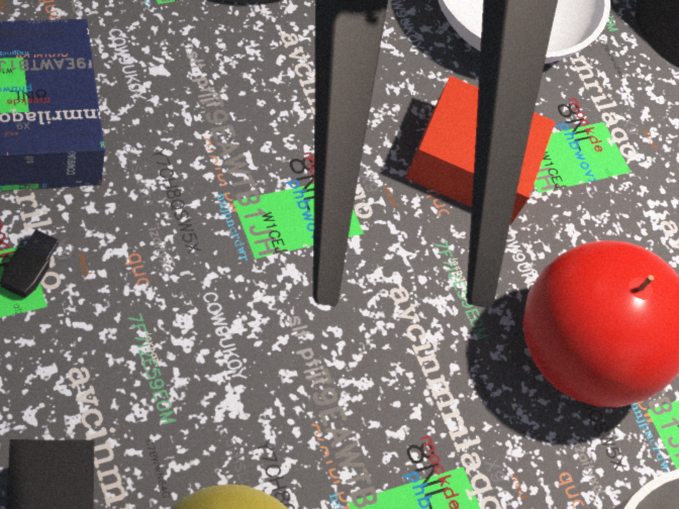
Straight-line distance, the plug at (x=28, y=265) to the spot at (x=545, y=366) in inches?
Answer:
9.3 in.
Straight-line distance, the spot at (x=576, y=368) to the spot at (x=221, y=171) in inches?
Answer:
7.7 in.
Straight-line distance, the spot at (x=431, y=52) to the spot at (x=464, y=161) in inches?
Answer:
3.6 in.
Straight-line distance, the spot at (x=495, y=63) to the spot at (x=164, y=296) in inches?
Answer:
10.1 in.
depth check: the plug at (x=28, y=265) vs the spot at (x=431, y=52), which is farther
Answer:
The spot at (x=431, y=52).
